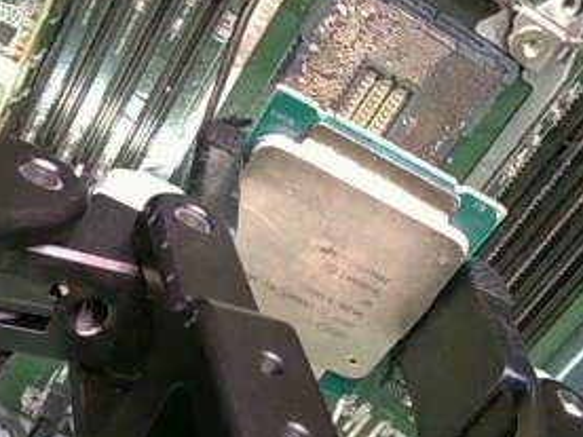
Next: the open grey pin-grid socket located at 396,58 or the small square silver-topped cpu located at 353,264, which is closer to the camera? the small square silver-topped cpu
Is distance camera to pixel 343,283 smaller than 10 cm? no
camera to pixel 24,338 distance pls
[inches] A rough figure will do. 4 in
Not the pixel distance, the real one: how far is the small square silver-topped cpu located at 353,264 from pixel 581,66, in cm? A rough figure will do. 10 cm
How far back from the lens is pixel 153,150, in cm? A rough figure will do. 22 cm
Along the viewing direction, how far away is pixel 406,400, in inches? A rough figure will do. 10 in
